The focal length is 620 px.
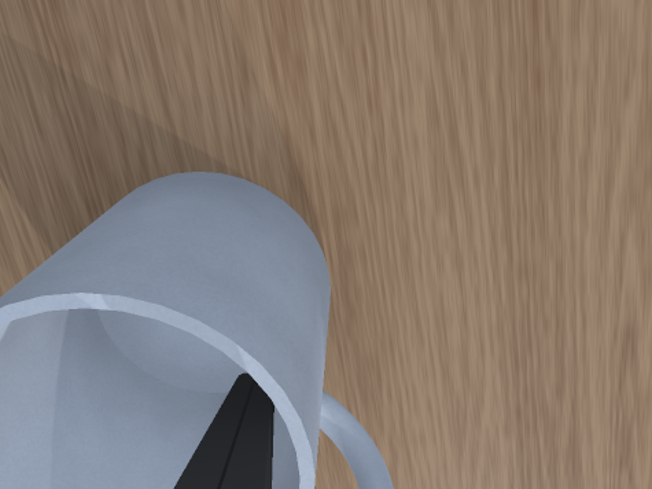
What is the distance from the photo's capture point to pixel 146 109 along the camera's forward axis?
0.610 ft

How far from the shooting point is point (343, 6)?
173 mm

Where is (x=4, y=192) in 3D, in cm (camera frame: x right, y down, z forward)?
(-10.0, -1.6, 19.7)

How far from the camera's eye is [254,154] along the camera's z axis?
189 millimetres

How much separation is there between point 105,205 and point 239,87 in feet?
0.188

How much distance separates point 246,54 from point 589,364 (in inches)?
5.94

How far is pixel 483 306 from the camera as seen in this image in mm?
204

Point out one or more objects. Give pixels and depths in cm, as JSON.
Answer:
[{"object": "mug", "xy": [139, 394], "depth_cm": 20.3}]

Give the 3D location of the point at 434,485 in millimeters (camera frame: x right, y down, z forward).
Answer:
(40, 89, 230)

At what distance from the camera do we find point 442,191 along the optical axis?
191 millimetres

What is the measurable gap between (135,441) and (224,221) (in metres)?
0.077

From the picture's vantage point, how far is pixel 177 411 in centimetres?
20.3

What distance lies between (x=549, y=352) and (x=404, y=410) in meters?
0.054

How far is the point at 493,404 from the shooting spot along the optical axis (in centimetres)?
21.7

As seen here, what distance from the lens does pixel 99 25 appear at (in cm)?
17.8
